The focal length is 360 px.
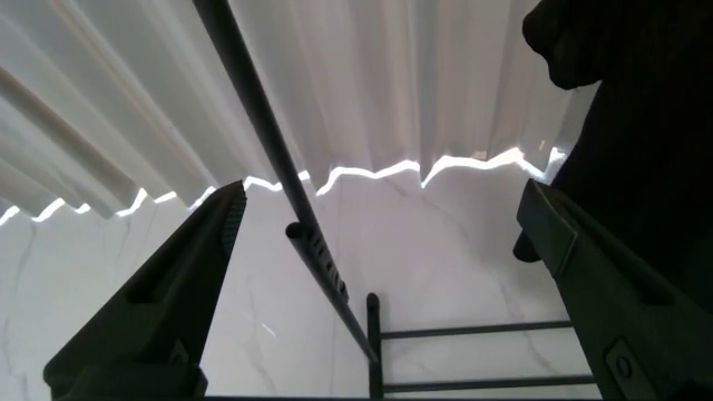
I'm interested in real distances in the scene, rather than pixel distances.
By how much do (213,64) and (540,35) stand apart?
85.1cm

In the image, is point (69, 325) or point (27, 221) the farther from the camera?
point (27, 221)

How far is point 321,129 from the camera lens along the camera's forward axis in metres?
1.25

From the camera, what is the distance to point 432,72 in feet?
3.45

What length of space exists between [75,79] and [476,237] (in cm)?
128.5

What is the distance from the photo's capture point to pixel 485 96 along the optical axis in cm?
113.4

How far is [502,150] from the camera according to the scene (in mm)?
1322

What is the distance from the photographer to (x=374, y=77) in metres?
1.07

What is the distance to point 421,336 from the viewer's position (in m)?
1.05

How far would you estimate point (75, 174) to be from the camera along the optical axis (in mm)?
1305

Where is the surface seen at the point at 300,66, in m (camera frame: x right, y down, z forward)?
(-0.150, -0.386, 1.025)

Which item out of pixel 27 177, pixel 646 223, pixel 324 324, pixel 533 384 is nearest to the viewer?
pixel 646 223

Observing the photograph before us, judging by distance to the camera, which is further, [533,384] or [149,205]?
[149,205]

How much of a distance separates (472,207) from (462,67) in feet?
1.55

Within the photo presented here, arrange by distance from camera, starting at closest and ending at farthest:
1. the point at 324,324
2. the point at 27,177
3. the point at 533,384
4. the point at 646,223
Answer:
the point at 646,223, the point at 533,384, the point at 324,324, the point at 27,177

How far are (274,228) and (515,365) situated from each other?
2.874ft

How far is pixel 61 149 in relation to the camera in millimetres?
1206

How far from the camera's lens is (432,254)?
3.900 ft

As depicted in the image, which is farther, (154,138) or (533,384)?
(154,138)

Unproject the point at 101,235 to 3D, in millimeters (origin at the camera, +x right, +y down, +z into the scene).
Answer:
(-995, 133, 1420)

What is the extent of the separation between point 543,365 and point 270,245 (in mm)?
915

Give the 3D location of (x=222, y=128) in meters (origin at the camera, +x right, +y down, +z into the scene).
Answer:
(-0.443, -0.249, 1.224)

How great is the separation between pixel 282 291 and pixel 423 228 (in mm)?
518
